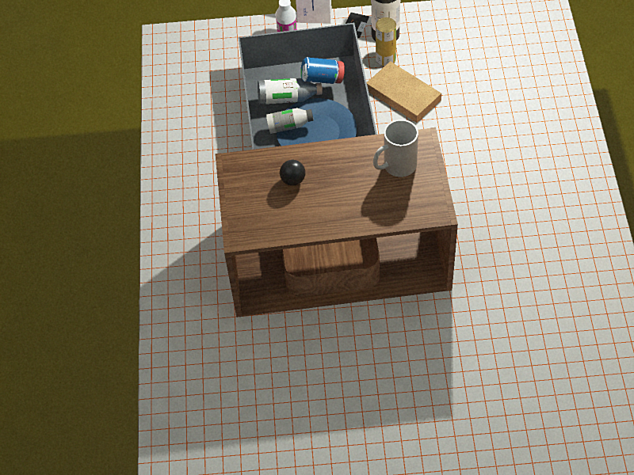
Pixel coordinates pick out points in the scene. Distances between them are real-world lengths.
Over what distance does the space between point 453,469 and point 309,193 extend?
0.663 meters

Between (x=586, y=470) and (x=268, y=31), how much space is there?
4.797 feet

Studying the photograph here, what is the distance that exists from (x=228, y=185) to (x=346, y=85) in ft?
2.076

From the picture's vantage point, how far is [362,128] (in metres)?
3.104

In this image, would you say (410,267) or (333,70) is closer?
(410,267)

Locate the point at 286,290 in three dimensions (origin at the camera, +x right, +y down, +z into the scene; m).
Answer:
(-0.070, 0.123, 2.827)

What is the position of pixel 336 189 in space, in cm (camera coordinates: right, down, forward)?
(4.2, -10.4, 267.3)

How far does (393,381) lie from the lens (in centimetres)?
269.6

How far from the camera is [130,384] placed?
11.164 ft

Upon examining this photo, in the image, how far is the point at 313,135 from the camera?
121.77 inches

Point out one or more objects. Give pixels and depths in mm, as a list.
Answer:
- box [403,92]: 3133 mm
- bottle [288,119]: 3048 mm

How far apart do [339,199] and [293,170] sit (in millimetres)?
117

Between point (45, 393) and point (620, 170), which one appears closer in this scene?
point (45, 393)

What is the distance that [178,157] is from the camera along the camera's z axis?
3082mm

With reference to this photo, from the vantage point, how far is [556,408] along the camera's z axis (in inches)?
104.08

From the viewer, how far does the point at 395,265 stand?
285.3 cm

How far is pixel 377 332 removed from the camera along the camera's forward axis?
9.087ft

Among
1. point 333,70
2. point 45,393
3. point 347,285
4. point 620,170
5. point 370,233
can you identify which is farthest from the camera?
point 620,170
